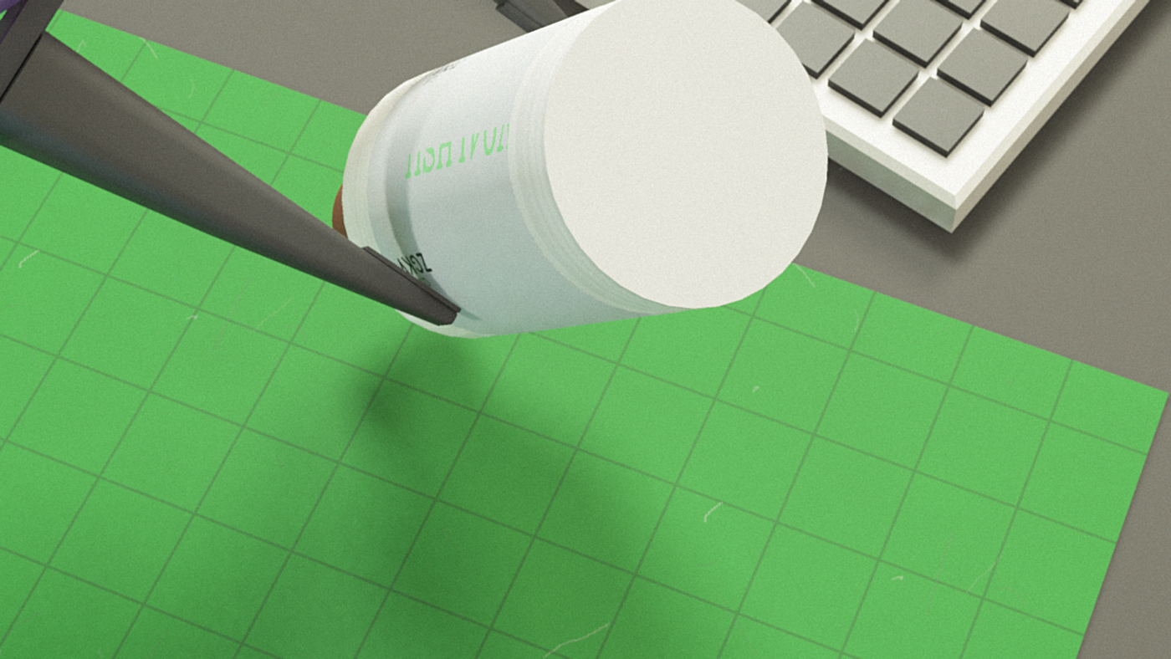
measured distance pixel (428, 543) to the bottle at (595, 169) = 15 cm.
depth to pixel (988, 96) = 62 cm.
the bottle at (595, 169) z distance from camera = 45 cm.
